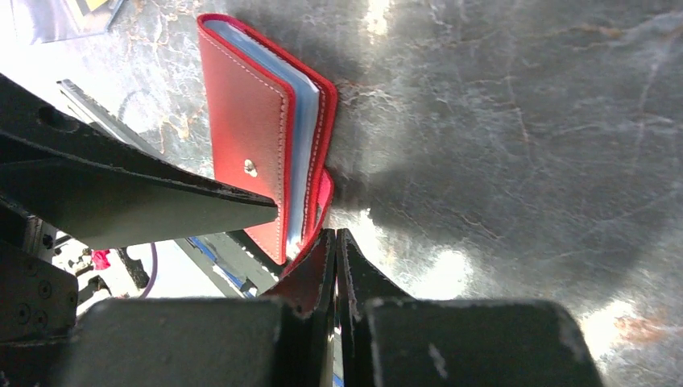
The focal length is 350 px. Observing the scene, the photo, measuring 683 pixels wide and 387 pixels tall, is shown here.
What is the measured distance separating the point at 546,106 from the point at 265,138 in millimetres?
100

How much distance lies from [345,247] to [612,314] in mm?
76

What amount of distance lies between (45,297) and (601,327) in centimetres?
17.4

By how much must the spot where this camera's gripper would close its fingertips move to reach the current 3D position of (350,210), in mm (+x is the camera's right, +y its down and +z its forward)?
(6, -10, 7)

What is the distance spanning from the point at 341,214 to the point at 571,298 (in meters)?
0.09

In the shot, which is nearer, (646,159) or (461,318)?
(461,318)

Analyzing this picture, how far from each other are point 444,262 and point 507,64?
0.236 ft

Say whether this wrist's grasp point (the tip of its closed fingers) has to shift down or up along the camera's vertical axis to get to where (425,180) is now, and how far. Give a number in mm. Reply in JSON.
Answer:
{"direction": "up", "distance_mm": 22}

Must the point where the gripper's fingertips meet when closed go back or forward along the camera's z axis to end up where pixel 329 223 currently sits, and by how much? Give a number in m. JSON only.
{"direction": "forward", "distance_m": 0.024}

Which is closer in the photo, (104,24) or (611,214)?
(611,214)

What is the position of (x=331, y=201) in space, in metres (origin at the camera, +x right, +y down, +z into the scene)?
(-0.004, 0.003, 0.164)

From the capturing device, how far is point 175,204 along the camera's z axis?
12.2cm

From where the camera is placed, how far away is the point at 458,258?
123mm

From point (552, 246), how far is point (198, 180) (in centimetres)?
11.4

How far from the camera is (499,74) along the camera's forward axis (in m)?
0.09

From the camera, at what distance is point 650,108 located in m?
0.07

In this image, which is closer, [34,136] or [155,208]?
[34,136]

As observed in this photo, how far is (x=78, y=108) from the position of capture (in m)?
0.58

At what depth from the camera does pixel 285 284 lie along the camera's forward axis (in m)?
0.09

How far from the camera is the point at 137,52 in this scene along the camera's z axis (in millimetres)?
267

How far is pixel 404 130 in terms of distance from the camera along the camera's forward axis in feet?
0.38

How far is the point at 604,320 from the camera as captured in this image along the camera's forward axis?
0.09 m

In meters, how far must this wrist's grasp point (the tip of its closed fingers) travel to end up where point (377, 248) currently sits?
0.02

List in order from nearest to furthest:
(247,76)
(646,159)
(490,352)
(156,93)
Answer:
(490,352)
(646,159)
(247,76)
(156,93)

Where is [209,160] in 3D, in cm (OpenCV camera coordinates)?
(-9.7, -2.5, 25.7)

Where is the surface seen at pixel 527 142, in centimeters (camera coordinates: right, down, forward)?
(4.8, -1.4, 8.9)

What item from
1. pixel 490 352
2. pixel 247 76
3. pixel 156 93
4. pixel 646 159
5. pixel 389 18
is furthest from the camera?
pixel 156 93
